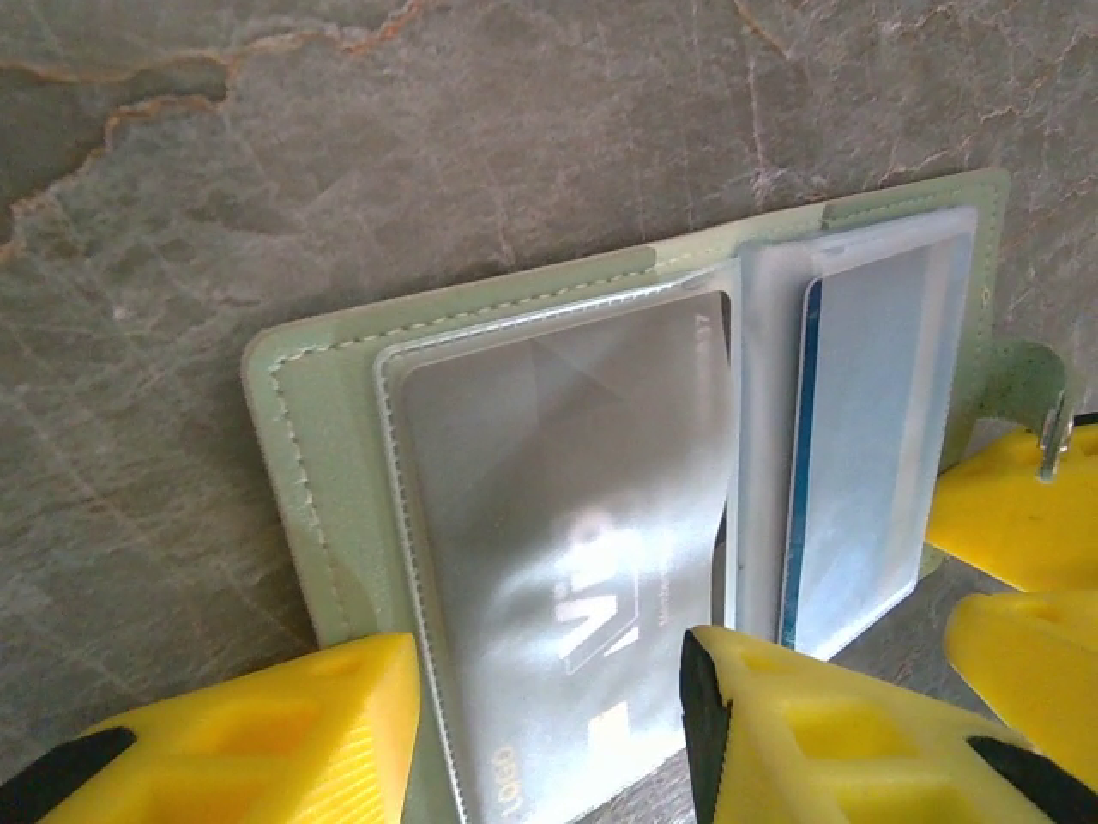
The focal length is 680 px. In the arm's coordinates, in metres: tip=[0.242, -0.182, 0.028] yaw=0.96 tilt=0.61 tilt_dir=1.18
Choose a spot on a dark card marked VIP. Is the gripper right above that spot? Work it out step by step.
Dark card marked VIP: pixel (567, 569)
Spot straight below the gripper: (516, 631)
Gap right in the picture ~ 0.009 m
Gap up in the picture ~ 0.008 m
Picture right, in the arm's axes = (cos(yaw), sin(yaw)) = (cos(0.96), sin(0.96)) = (0.574, 0.819)
Picture up, in the arm's axes = (-sin(yaw), cos(yaw)) = (-0.819, 0.574)
Move = gap right * picture right + gap up * picture up = 0.009 * (0.574, 0.819) + 0.008 * (-0.819, 0.574) = (-0.001, 0.012) m
New position = tip + move = (0.242, -0.182) + (-0.001, 0.012) = (0.241, -0.170) m
Length of the move = sqrt((-0.001)**2 + 0.012**2) = 0.012 m
Lined up (within 0.02 m)? 0.012 < 0.02, so yes
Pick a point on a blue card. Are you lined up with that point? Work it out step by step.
Blue card: pixel (867, 466)
Spot straight below the gripper: (516, 631)
Gap right in the picture ~ 0.087 m
Gap up in the picture ~ 0.005 m
Picture right, in the arm's axes = (cos(yaw), sin(yaw)) = (cos(0.96), sin(0.96)) = (0.574, 0.819)
Picture up, in the arm's axes = (-sin(yaw), cos(yaw)) = (-0.819, 0.574)
Move = gap right * picture right + gap up * picture up = 0.087 * (0.574, 0.819) + 0.005 * (-0.819, 0.574) = (0.046, 0.074) m
New position = tip + move = (0.242, -0.182) + (0.046, 0.074) = (0.288, -0.108) m
Length of the move = sqrt(0.046**2 + 0.074**2) = 0.087 m
Lined up (within 0.02 m)? 0.087 >= 0.02, so no
